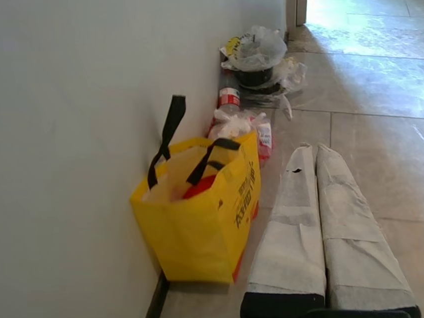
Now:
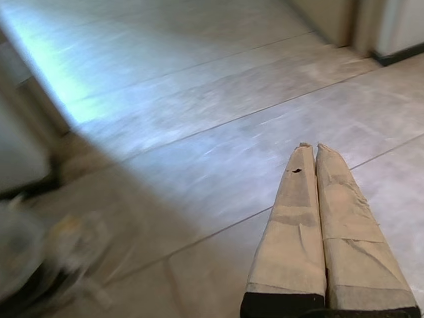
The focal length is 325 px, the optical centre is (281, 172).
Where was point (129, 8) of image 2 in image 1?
out of view
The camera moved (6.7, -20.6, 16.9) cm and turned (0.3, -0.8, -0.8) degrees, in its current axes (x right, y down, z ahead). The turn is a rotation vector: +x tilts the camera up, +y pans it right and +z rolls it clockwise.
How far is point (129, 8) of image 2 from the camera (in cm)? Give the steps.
Match in image 1: out of view, so can't triangulate
Depth by eye ≈ 167.8 cm
